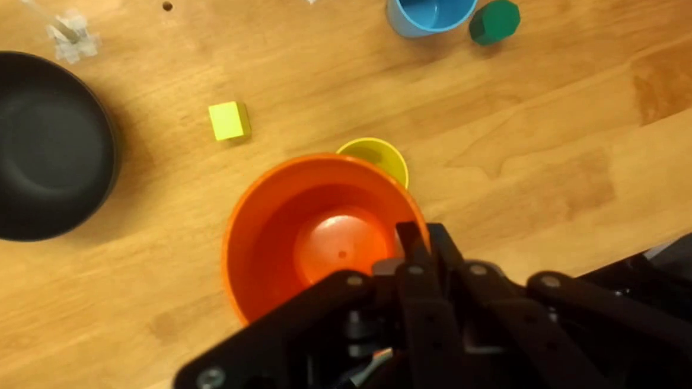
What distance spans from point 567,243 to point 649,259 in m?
0.828

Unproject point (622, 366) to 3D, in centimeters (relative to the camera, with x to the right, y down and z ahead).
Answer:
(6.5, 4.0, 10.3)

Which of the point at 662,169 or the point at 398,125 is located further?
the point at 662,169

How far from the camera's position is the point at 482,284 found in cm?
12.0

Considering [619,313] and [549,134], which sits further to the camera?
[549,134]

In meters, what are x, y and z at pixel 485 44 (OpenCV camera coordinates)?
(0.151, -0.162, 0.475)

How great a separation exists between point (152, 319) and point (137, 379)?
0.253 ft

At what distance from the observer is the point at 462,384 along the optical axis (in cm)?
7.5

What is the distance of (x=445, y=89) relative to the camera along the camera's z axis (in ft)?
1.588

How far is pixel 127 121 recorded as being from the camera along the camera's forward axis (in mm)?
455

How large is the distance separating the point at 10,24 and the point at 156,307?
325mm

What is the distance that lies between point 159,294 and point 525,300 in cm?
46.6

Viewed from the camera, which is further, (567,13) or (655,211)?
(655,211)

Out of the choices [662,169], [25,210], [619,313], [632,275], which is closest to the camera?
[619,313]

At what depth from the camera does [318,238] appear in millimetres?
226

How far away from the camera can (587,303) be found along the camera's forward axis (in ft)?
0.365

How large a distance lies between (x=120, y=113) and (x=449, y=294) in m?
0.432

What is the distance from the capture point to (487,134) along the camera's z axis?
19.53 inches

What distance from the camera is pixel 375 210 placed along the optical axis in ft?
0.707

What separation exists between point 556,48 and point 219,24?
0.367m

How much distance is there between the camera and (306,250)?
0.225 m

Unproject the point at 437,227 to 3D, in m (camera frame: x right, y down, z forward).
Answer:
(0.034, 0.012, 0.164)

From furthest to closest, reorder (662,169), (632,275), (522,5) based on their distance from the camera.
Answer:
(632,275)
(662,169)
(522,5)
